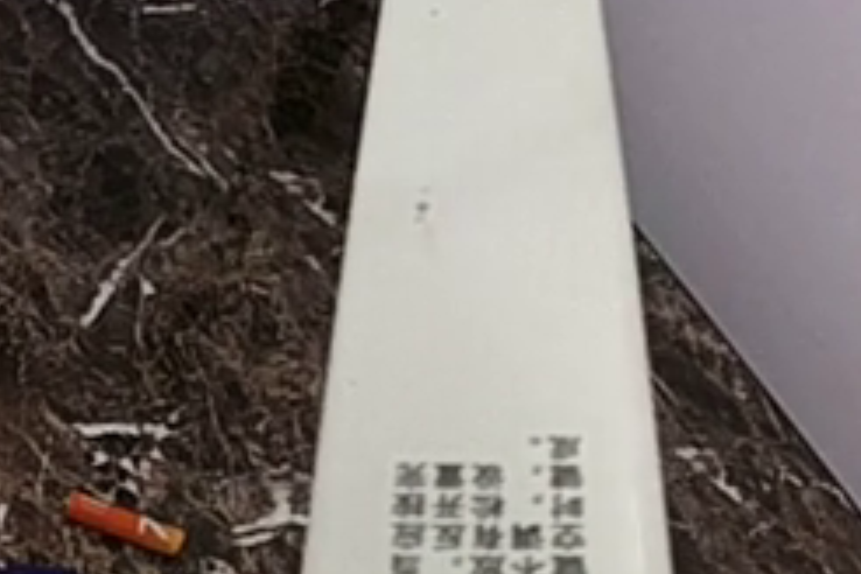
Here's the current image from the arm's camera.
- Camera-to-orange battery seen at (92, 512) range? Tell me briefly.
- Somewhere near 39.9 centimetres.
